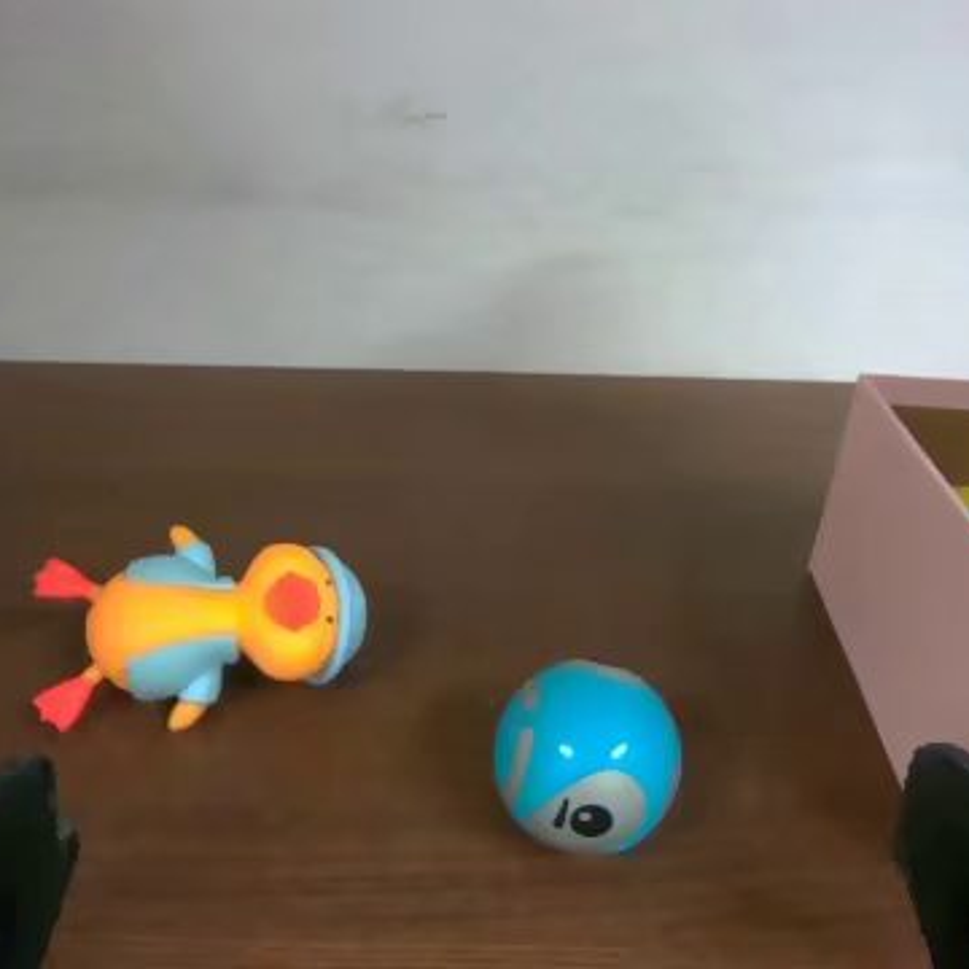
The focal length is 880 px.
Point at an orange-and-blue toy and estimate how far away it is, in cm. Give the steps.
Position in the image: (176, 617)
Endpoints: (87, 628), (364, 628)
Size in the image = 364 - 87 = 277 px
True size ≈ 10.0 cm
Distance = focal length * true size / size in the image = 880 * 10.0 / 277 = 31.8 cm
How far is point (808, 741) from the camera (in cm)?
33.0
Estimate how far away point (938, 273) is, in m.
0.592
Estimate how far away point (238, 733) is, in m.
0.324
